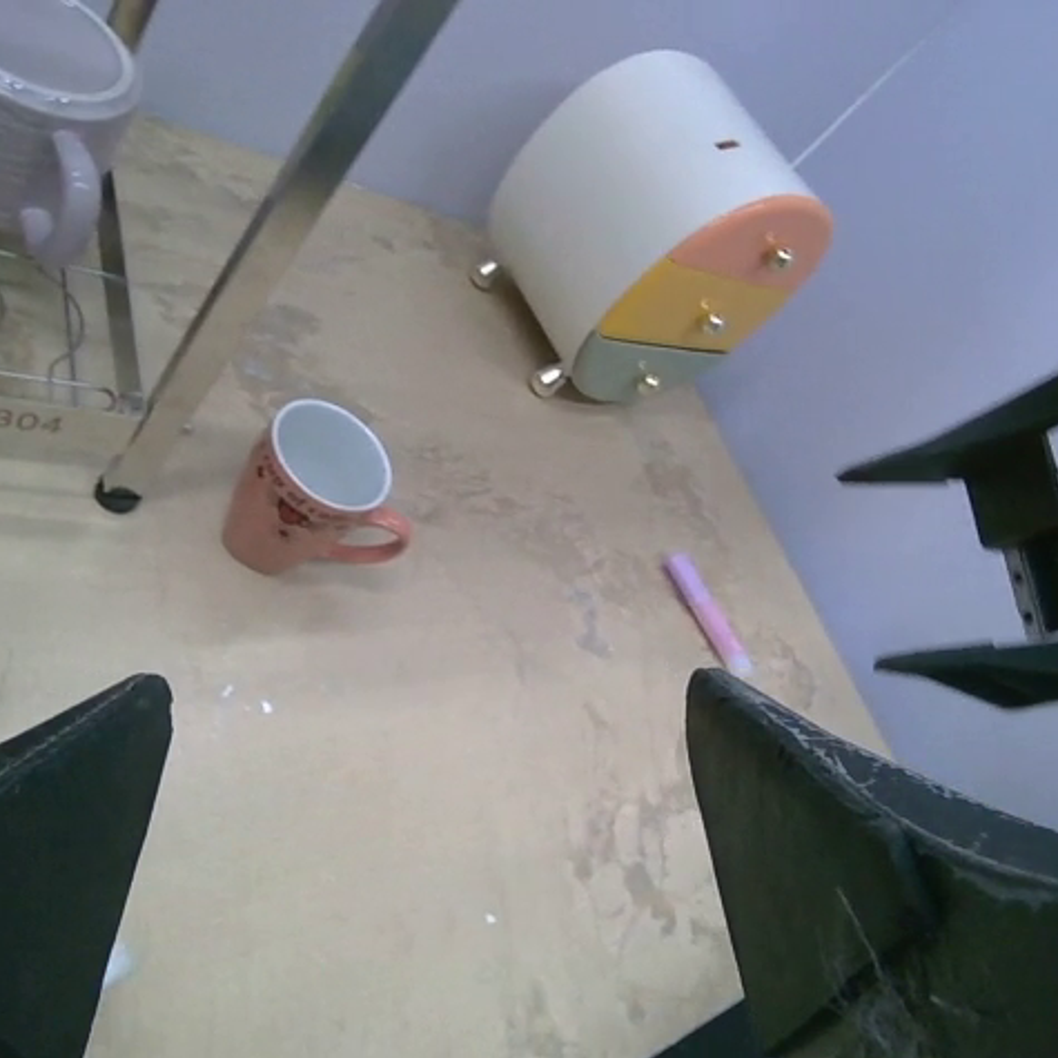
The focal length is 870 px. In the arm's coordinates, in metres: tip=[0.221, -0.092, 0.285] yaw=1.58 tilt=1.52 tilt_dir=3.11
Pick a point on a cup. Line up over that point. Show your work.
Cup: at (281, 522)
Where the gripper would land: (20, 989)
Error right in the image ≈ 0.049 m
Error up in the image ≈ 0.213 m
Image right, in the arm's axes = (cos(yaw), sin(yaw)) = (cos(1.58), sin(1.58)) = (-0.009, 1.000)
Image up, in the arm's axes = (-sin(yaw), cos(yaw)) = (-1.000, -0.009)
Move = error right · image right + error up · image up = 0.049 · (-0.009, 1.000) + 0.213 · (-1.000, -0.009) = (-0.213, 0.047) m
New position = tip + move = (0.221, -0.092) + (-0.213, 0.047) = (0.008, -0.045) m
Distance to move = √((-0.213)² + 0.047²) = 0.218 m
Lined up already (within 0.02 m)? 0.218 ≥ 0.02, so no
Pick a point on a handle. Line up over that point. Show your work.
Handle: at (59, 239)
Where the gripper would land: (20, 989)
Error right in the image ≈ -0.095 m (as if seen from straight overhead; perspective puts the point's pixel right of the landing spot)
Error up in the image ≈ 0.299 m
Image right, in the arm's axes = (cos(yaw), sin(yaw)) = (cos(1.58), sin(1.58)) = (-0.009, 1.000)
Image up, in the arm's axes = (-sin(yaw), cos(yaw)) = (-1.000, -0.009)
Move = error right · image right + error up · image up = -0.095 · (-0.009, 1.000) + 0.299 · (-1.000, -0.009) = (-0.298, -0.098) m
New position = tip + move = (0.221, -0.092) + (-0.298, -0.098) = (-0.077, -0.190) m
Distance to move = √((-0.298)² + (-0.098)²) = 0.314 m
Lined up already (within 0.02 m)? 0.314 ≥ 0.02, so no
